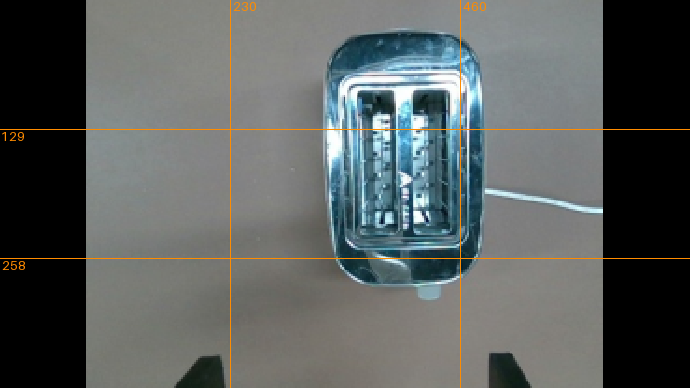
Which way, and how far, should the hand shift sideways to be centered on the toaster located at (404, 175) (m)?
0.030 to the right
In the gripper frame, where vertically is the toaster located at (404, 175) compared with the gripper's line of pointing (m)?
0.050 up
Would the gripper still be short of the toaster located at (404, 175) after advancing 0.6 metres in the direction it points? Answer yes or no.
no
